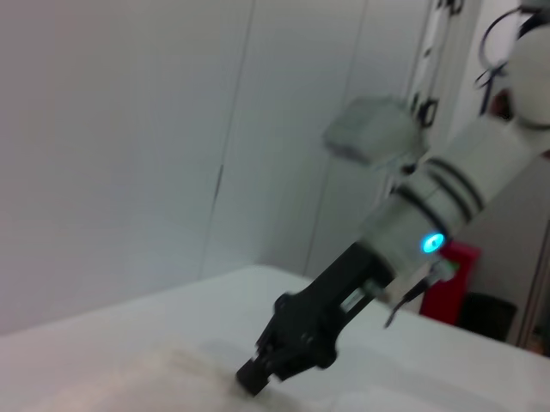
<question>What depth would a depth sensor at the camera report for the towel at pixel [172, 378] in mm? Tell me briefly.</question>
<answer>Roughly 436 millimetres.</answer>
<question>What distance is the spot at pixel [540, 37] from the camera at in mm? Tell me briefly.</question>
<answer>373 millimetres, roughly.</answer>
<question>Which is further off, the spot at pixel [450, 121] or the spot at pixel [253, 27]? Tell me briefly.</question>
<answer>The spot at pixel [450, 121] is the farther one.</answer>
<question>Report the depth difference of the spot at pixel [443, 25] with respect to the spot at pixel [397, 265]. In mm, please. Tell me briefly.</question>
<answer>I'd say 1845 millimetres.</answer>
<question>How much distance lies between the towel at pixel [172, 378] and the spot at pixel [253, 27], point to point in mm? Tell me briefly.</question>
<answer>About 462 millimetres, straight-line.</answer>
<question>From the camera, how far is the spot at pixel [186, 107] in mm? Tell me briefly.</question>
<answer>Estimated at 609 millimetres.</answer>
